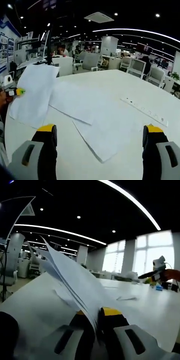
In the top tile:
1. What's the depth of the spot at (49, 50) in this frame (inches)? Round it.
24 in.
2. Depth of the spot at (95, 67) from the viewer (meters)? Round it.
1.79 m.
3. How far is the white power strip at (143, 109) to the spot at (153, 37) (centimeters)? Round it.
552 cm.
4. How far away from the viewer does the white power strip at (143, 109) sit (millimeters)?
308 mm.
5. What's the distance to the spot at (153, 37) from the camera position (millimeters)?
2848 mm.
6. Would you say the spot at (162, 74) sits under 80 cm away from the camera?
No.
